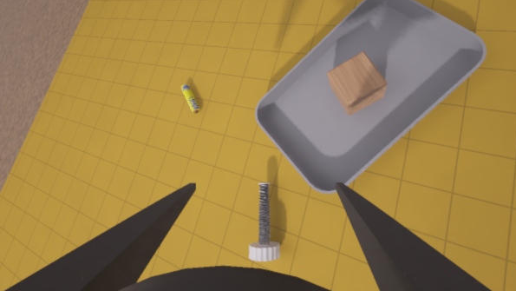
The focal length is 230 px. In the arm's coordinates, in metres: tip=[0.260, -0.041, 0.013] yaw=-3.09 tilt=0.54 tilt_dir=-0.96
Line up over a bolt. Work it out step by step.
Bolt: at (264, 245)
Going straight down, the gripper lands at: (297, 185)
Offset right in the picture ≈ -0.027 m
Offset up in the picture ≈ -0.053 m
Picture right, in the arm's axes = (cos(yaw), sin(yaw)) = (cos(-3.09), sin(-3.09)) = (-0.999, -0.052)
Picture up, in the arm's axes = (-sin(yaw), cos(yaw)) = (0.052, -0.999)
Move = offset right × picture right + offset up × picture up = -0.027 × (-0.999, -0.052) + (-0.053) × (0.052, -0.999) = (0.024, 0.054) m
New position = tip + move = (0.260, -0.041) + (0.024, 0.054) = (0.284, 0.013) m
Length of the move = √(0.024² + 0.054²) = 0.059 m
Lined up before the move (within 0.02 m)? 0.059 ≥ 0.02, so no
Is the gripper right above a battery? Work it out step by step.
Battery: at (190, 99)
Going straight down, the gripper lands at: (297, 185)
Offset right in the picture ≈ -0.136 m
Offset up in the picture ≈ 0.109 m
Picture right, in the arm's axes = (cos(yaw), sin(yaw)) = (cos(-3.09), sin(-3.09)) = (-0.999, -0.052)
Picture up, in the arm's axes = (-sin(yaw), cos(yaw)) = (0.052, -0.999)
Move = offset right × picture right + offset up × picture up = -0.136 × (-0.999, -0.052) + 0.109 × (0.052, -0.999) = (0.142, -0.102) m
New position = tip + move = (0.260, -0.041) + (0.142, -0.102) = (0.402, -0.143) m
Length of the move = √(0.142² + (-0.102)²) = 0.175 m
Lined up (within 0.02 m)? 0.175 ≥ 0.02, so no
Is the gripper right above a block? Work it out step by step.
Block: at (356, 83)
Going straight down, the gripper lands at: (297, 185)
Offset right in the picture ≈ 0.067 m
Offset up in the picture ≈ 0.086 m
Picture right, in the arm's axes = (cos(yaw), sin(yaw)) = (cos(-3.09), sin(-3.09)) = (-0.999, -0.052)
Picture up, in the arm's axes = (-sin(yaw), cos(yaw)) = (0.052, -0.999)
Move = offset right × picture right + offset up × picture up = 0.067 × (-0.999, -0.052) + 0.086 × (0.052, -0.999) = (-0.062, -0.089) m
New position = tip + move = (0.260, -0.041) + (-0.062, -0.089) = (0.198, -0.130) m
Length of the move = √((-0.062)² + (-0.089)²) = 0.108 m
Lined up (within 0.02 m)? 0.108 ≥ 0.02, so no
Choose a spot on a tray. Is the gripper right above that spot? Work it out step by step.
Tray: at (409, 69)
Going straight down, the gripper lands at: (297, 185)
Offset right in the picture ≈ 0.118 m
Offset up in the picture ≈ 0.109 m
Picture right, in the arm's axes = (cos(yaw), sin(yaw)) = (cos(-3.09), sin(-3.09)) = (-0.999, -0.052)
Picture up, in the arm's axes = (-sin(yaw), cos(yaw)) = (0.052, -0.999)
Move = offset right × picture right + offset up × picture up = 0.118 × (-0.999, -0.052) + 0.109 × (0.052, -0.999) = (-0.112, -0.115) m
New position = tip + move = (0.260, -0.041) + (-0.112, -0.115) = (0.148, -0.156) m
Length of the move = √((-0.112)² + (-0.115)²) = 0.161 m
Lined up (within 0.02 m)? 0.161 ≥ 0.02, so no
